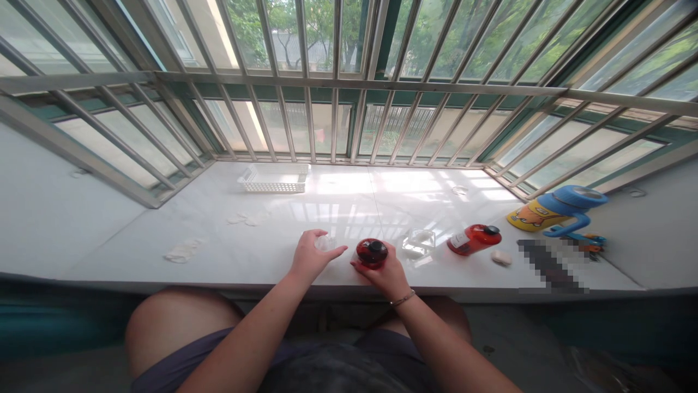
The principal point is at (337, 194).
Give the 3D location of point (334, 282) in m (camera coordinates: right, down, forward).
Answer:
(-0.008, 0.292, 0.421)

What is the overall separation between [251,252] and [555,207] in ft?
2.896

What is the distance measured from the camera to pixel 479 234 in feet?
1.381

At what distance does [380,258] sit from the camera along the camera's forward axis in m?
0.380

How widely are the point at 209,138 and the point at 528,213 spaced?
1337 millimetres

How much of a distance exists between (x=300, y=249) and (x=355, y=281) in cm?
18.7

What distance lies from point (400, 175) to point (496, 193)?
0.440 meters

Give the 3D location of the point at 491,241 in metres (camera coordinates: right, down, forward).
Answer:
(0.383, 0.158, 0.421)

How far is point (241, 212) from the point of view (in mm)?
587

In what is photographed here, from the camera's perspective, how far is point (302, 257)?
0.380 meters

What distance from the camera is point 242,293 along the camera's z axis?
0.545 m

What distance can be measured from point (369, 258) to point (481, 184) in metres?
0.774

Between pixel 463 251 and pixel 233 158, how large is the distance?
3.507 ft

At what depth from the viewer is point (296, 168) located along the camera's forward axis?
2.560 feet

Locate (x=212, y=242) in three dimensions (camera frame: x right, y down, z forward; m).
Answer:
(-0.369, 0.188, 0.493)

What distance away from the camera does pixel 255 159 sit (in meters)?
0.853

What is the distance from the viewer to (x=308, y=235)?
16.42 inches

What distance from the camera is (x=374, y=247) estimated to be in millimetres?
350
